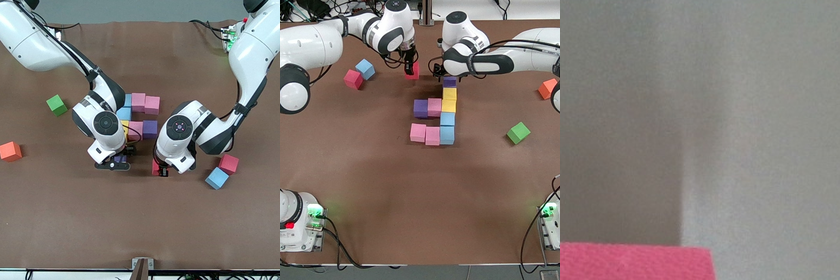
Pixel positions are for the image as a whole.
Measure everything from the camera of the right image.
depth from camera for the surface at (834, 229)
23.7cm
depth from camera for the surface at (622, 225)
22.4cm
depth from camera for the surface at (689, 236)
22.8cm
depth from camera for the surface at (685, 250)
16.2cm
